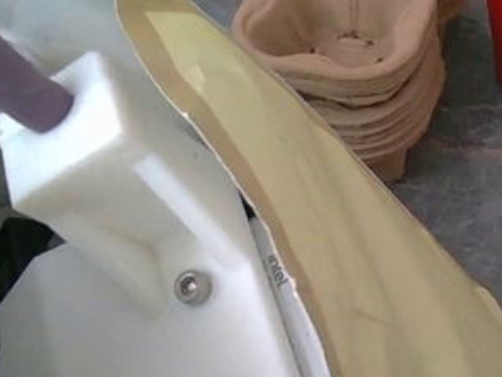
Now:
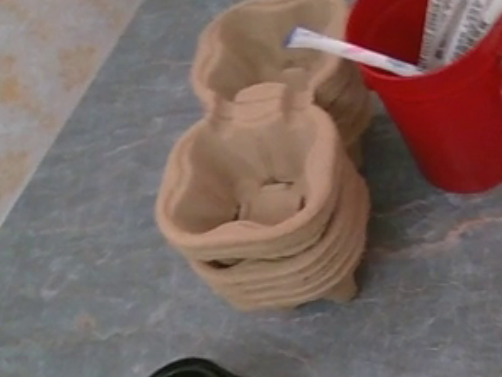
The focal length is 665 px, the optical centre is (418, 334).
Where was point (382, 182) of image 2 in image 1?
[455, 78]
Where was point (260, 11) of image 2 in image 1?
out of view
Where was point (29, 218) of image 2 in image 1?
hidden
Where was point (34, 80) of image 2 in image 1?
out of view
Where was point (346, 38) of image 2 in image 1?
out of view
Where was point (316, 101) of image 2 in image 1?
out of view
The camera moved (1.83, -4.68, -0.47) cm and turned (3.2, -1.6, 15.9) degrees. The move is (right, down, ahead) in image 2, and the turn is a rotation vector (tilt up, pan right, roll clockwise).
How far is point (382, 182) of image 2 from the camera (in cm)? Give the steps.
Same point in image 1: (455, 78)
Lens distortion: small
With the camera's turn undone = (455, 78) rotated by (-3.2, 1.6, -15.9) degrees = (407, 116)
Disparity in y = 116 - 182 = -66 px
Pixels from centre = 116 - 334 = -218 px
Depth = (focal length * move down - pixels from centre * move ahead) / disparity = (665 * (-4.68) - (-218) * (-0.47)) / (-66) = (-3112.2 - 102.46) / (-66) = -3214.66 / (-66) = 48.7 cm
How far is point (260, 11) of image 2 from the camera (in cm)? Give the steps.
Same point in image 1: out of view, so can't triangulate
Depth ~ 45.2 cm
